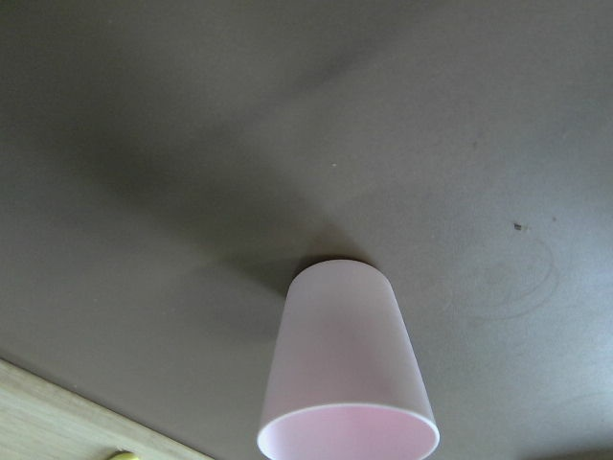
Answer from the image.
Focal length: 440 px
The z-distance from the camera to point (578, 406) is 341 mm.
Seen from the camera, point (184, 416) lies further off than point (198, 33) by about 208 mm.
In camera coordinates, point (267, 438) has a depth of 185 mm.
